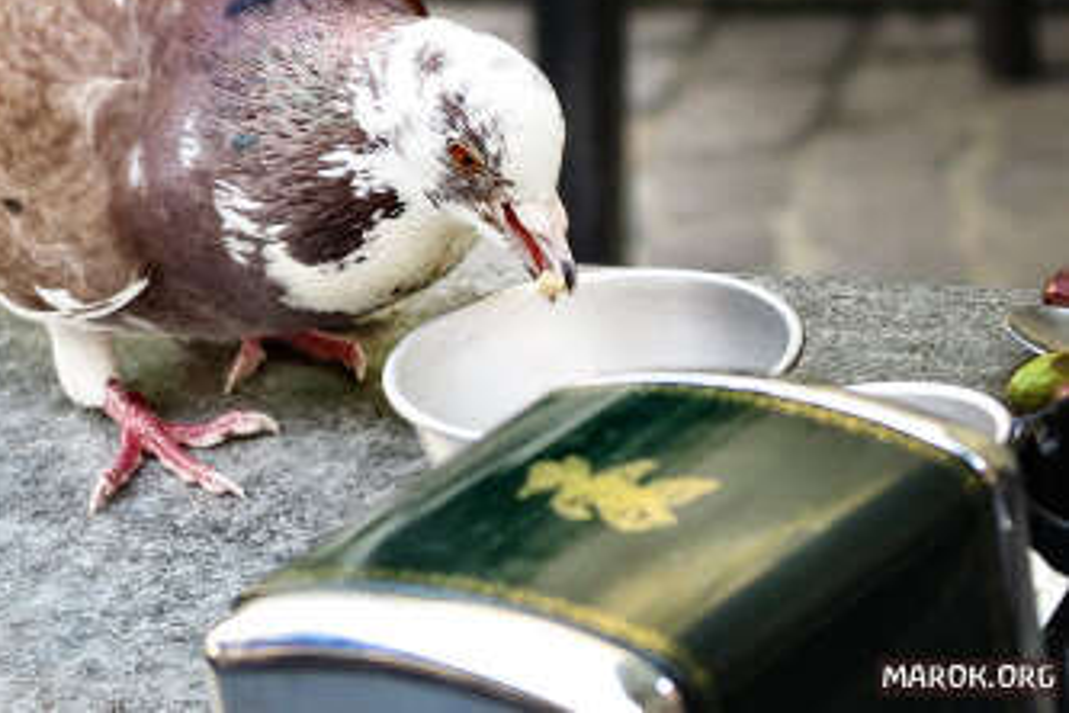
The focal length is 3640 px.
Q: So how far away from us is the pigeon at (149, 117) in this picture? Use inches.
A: 35.1 in
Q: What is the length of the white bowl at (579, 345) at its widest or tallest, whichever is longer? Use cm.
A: 9.8 cm
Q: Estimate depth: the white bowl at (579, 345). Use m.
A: 0.875 m
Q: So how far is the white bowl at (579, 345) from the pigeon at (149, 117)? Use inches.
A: 4.7 in
